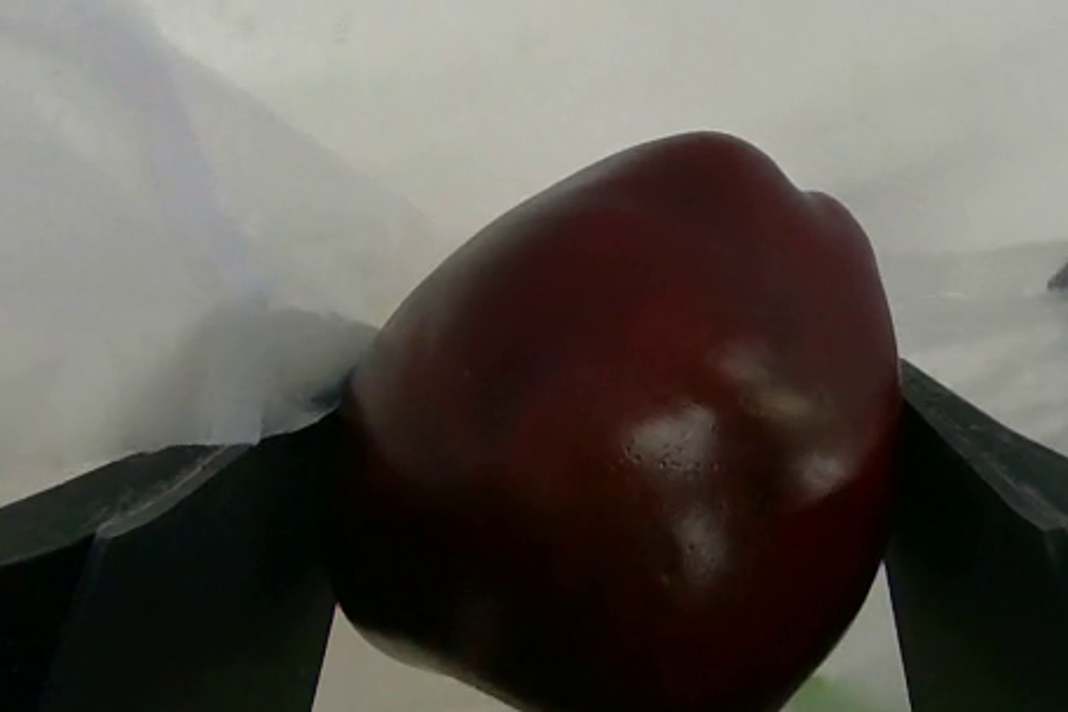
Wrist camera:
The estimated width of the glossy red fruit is seven centimetres.
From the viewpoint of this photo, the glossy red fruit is nine centimetres away.
